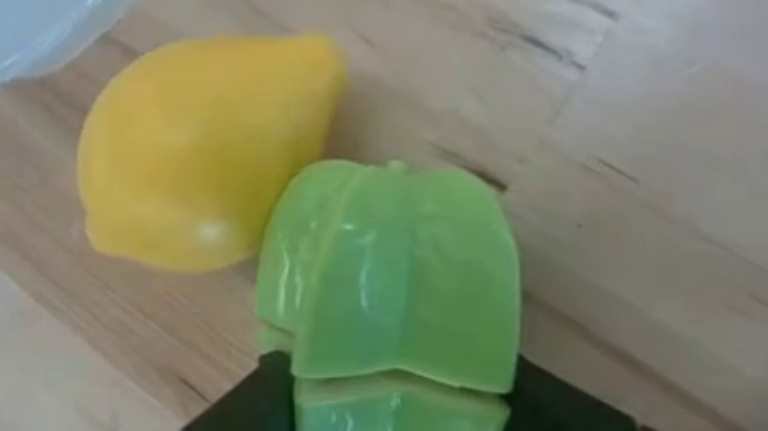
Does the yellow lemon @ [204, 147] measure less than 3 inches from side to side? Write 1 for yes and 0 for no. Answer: 1
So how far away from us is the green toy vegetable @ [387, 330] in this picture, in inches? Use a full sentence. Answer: The z-distance from the camera to the green toy vegetable @ [387, 330] is 3.5 inches.
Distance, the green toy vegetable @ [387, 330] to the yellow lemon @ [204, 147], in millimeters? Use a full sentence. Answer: A straight line from the green toy vegetable @ [387, 330] to the yellow lemon @ [204, 147] would be 44 millimeters long.
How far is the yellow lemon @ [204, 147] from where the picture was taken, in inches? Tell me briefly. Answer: The depth of the yellow lemon @ [204, 147] is 4.0 inches.
